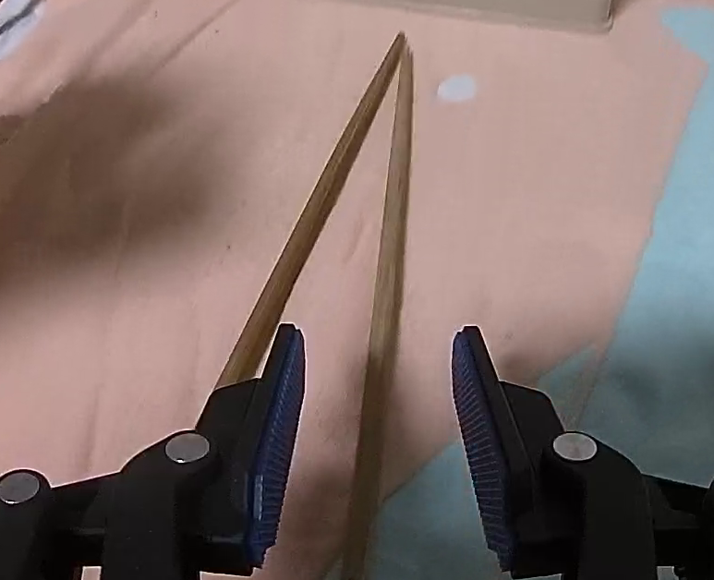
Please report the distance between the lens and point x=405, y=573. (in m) 0.134 m
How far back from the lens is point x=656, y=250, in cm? 18.4 cm
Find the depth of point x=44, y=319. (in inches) 7.4 in
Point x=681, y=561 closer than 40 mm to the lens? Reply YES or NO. NO
